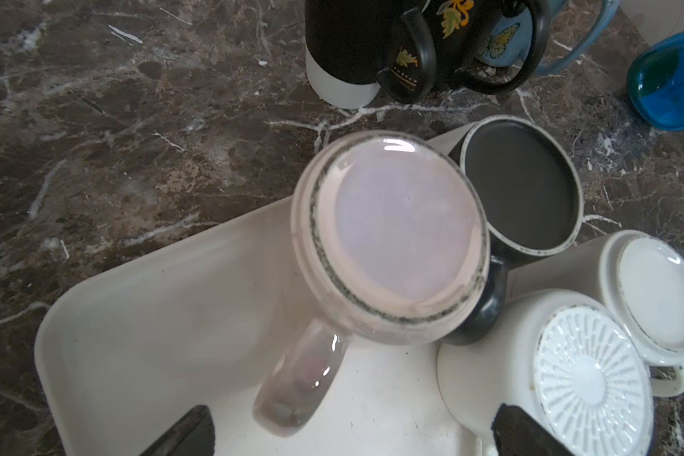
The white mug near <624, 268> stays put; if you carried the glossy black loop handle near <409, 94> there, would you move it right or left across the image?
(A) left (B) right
(B)
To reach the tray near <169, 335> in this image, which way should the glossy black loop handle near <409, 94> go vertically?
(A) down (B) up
(A)
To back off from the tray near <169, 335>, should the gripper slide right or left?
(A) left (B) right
(B)
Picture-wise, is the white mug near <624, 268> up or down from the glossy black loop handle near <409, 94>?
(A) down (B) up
(A)
